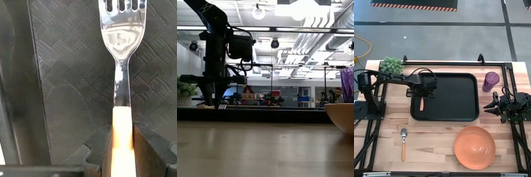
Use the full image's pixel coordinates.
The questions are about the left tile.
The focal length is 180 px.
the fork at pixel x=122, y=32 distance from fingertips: 0.057 metres.
